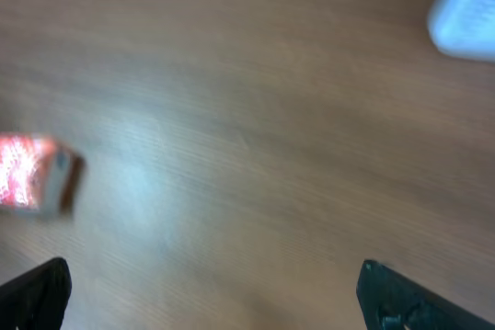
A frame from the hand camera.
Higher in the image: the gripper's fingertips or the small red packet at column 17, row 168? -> The small red packet at column 17, row 168 is higher in the image.
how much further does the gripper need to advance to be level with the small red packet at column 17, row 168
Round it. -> Something like 12 cm.
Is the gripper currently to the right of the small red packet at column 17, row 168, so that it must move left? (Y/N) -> Y
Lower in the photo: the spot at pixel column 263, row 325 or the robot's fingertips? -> The spot at pixel column 263, row 325 is lower in the photo.
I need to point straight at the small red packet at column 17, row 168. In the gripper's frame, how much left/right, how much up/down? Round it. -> Move 14 cm left and 2 cm down.
